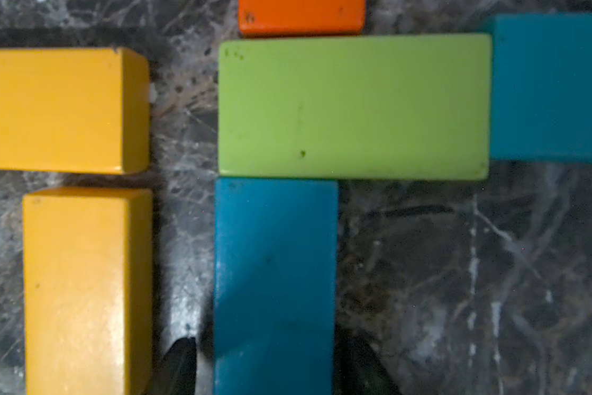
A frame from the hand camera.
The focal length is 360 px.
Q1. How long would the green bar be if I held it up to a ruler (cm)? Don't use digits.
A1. six centimetres

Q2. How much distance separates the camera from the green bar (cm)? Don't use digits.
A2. eight centimetres

